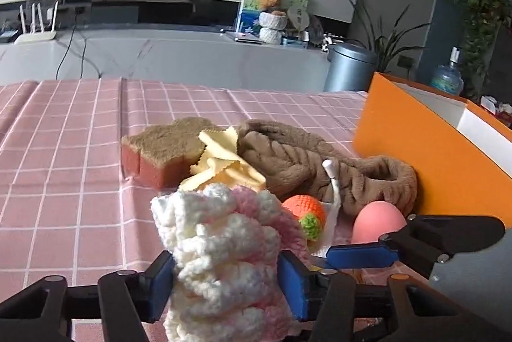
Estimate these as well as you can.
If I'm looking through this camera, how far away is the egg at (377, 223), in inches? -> ~10.1in.
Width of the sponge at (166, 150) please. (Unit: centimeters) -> ~8.8cm.
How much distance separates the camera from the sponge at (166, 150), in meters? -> ~0.308m.
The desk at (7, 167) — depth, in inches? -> ~12.0in.
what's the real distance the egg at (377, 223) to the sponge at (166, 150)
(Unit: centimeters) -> ~19.9cm.
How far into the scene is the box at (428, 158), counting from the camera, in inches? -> ~11.9in.
